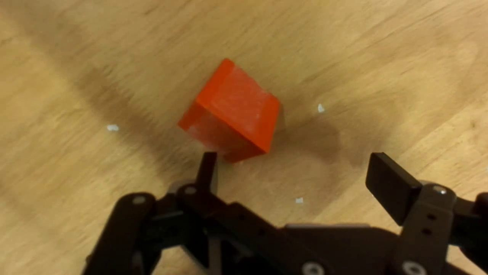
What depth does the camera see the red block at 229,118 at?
129 mm

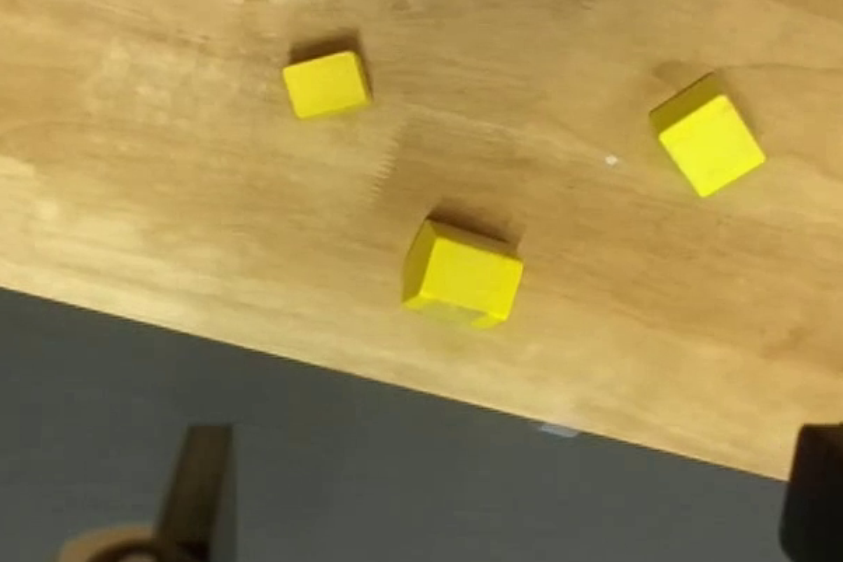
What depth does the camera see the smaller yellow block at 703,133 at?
395 mm

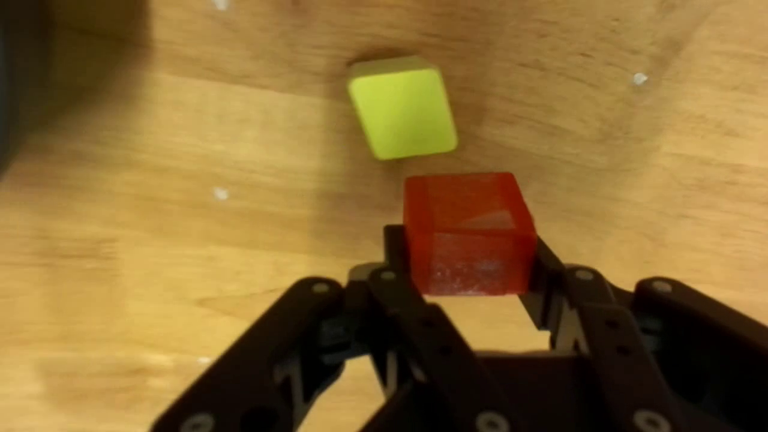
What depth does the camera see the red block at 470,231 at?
133 mm

